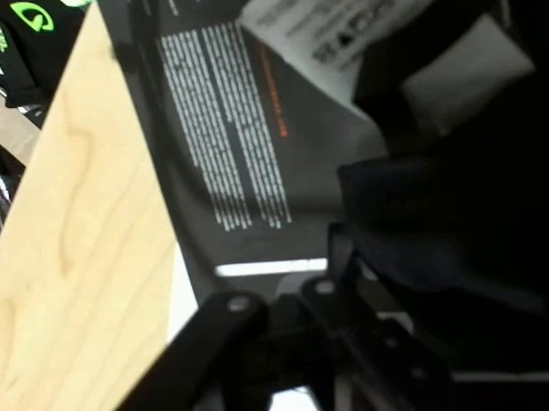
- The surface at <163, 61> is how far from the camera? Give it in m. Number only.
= 0.159
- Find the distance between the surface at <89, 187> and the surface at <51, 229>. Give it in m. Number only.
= 0.025
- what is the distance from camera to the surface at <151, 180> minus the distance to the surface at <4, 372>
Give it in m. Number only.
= -0.056
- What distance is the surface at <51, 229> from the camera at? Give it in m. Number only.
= 0.210
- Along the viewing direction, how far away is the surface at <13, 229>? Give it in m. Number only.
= 0.216
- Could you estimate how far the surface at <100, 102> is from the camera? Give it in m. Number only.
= 0.183
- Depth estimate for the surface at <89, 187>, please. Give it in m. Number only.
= 0.197
